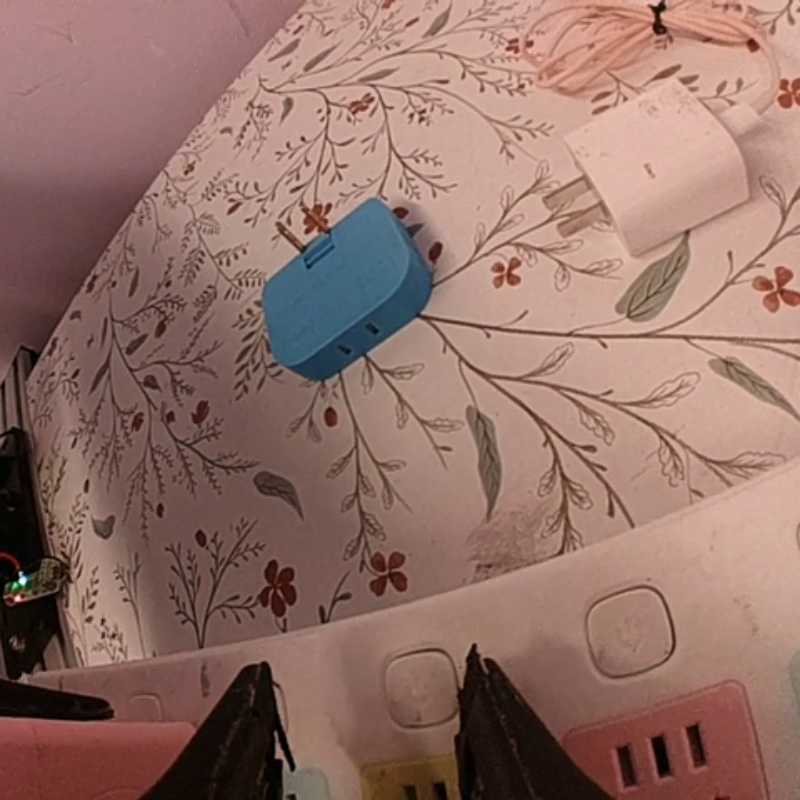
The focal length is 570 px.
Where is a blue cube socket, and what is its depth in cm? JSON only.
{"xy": [360, 282], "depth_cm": 19.7}
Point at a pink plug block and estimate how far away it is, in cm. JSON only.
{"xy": [689, 745], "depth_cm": 6.9}
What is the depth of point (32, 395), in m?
0.413
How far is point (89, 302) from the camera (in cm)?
40.0
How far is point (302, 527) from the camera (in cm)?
19.4
